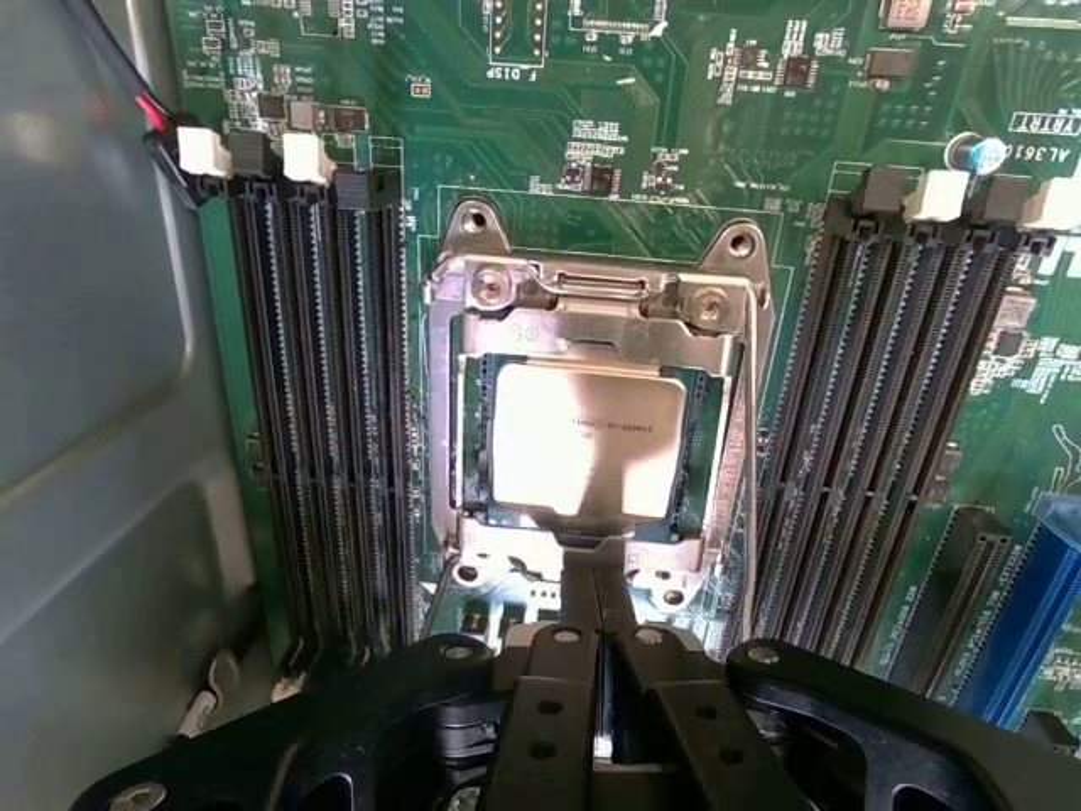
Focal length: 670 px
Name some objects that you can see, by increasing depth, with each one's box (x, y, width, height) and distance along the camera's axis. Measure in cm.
blue silver capacitor: [944, 132, 64, 44]; 12.0 cm
black RAM slot: [823, 240, 141, 417]; 13.3 cm
black RAM slot: [850, 247, 165, 412]; 13.3 cm
black RAM slot: [757, 233, 106, 404]; 13.7 cm
black RAM slot: [784, 240, 120, 404]; 13.9 cm
black RAM slot: [230, 188, 89, 481]; 14.3 cm
black RAM slot: [358, 196, 59, 451]; 14.4 cm
black RAM slot: [772, 238, 118, 402]; 14.5 cm
black RAM slot: [292, 198, 76, 468]; 14.8 cm
black expansion slot: [221, 169, 193, 502]; 15.0 cm
black RAM slot: [280, 201, 63, 443]; 15.2 cm
black expansion slot: [888, 507, 122, 189]; 15.5 cm
metal CPU socket: [492, 362, 194, 165]; 15.5 cm
black RAM slot: [797, 240, 130, 409]; 15.6 cm
black RAM slot: [328, 210, 62, 440]; 15.7 cm
blue expansion slot: [954, 493, 127, 235]; 15.7 cm
black RAM slot: [806, 238, 135, 412]; 16.4 cm

